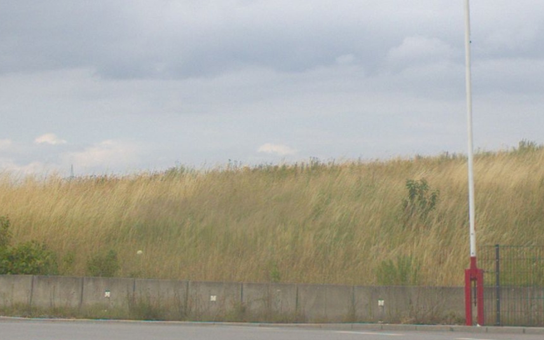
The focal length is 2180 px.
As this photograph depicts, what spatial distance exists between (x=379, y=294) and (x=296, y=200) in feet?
30.3

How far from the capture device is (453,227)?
142ft

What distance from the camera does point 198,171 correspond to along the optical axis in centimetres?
5962

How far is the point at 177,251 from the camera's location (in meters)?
44.9

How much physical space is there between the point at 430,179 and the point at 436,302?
12731 millimetres

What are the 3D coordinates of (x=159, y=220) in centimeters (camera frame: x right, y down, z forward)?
(-238, 107, 4609)

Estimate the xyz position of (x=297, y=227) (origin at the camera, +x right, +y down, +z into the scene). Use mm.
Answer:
(521, 1175, 45154)

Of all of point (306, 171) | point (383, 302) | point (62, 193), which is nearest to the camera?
point (383, 302)

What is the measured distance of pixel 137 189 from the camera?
157 ft

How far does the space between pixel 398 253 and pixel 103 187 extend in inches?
441

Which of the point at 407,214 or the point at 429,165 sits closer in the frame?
the point at 407,214

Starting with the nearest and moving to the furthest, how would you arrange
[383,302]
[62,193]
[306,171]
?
[383,302] → [62,193] → [306,171]

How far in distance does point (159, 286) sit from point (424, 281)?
192 inches

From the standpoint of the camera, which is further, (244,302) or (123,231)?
(123,231)

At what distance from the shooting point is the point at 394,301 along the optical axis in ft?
127

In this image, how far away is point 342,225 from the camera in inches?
1770

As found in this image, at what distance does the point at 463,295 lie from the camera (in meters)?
38.5

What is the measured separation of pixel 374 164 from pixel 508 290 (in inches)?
594

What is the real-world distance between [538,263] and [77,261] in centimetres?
919

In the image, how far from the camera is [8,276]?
41.9m

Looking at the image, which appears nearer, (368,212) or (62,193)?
(368,212)

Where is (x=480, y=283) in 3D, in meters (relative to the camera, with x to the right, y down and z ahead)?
(4.00, 2.15, 41.84)

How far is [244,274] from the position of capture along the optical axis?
136 feet
